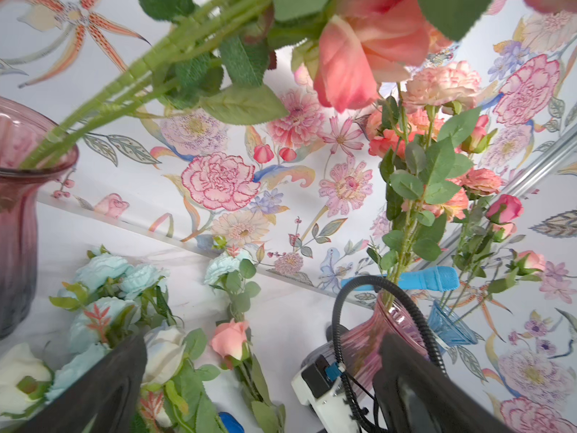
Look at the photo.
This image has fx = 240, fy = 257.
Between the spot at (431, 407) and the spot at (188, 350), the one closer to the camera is the spot at (431, 407).
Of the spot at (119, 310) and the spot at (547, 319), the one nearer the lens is the spot at (119, 310).
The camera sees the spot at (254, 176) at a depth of 0.510 meters.
